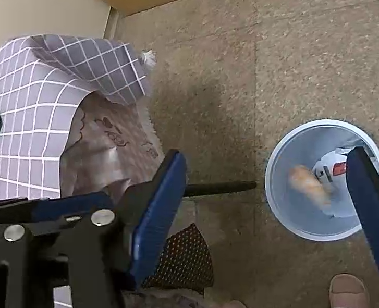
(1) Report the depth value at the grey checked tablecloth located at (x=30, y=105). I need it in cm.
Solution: 39.2
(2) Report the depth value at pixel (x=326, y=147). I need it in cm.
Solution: 75.5
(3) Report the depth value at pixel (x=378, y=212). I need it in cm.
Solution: 8.0
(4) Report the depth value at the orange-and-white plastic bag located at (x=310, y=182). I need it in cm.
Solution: 77.2
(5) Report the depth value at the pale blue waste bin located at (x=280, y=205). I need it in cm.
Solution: 66.9
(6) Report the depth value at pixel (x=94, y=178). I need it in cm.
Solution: 38.7
